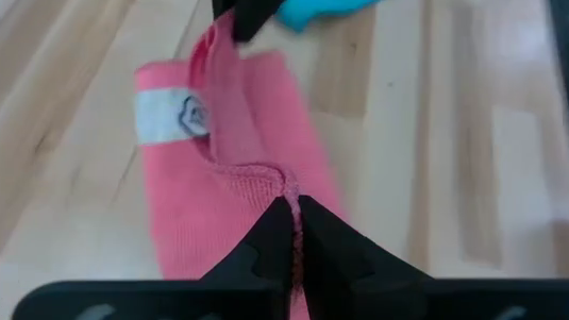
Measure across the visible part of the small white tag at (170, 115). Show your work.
Physical span ≈ 2.2 cm
Opposite edges: (168, 89), (173, 140)
Apparent span = √((173 − 168)² + (140 − 89)²) = 51 px
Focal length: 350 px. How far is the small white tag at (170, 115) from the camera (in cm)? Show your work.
Depth = focal length × physical span ÷ apparent span = 350 × 2.2 ÷ 51 = 15.1 cm
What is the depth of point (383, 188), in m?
0.20
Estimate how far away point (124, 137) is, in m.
0.20
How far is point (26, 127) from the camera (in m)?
0.20
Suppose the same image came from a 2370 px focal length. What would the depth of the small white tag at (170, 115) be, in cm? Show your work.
Depth = focal length × physical span ÷ apparent span = 2370 × 2.2 ÷ 51 = 102.2 cm
